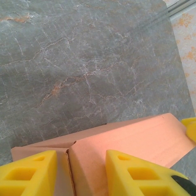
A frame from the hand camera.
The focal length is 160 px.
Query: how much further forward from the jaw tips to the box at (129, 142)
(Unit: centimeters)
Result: Approx. 2 cm.
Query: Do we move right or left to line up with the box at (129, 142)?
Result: Right.
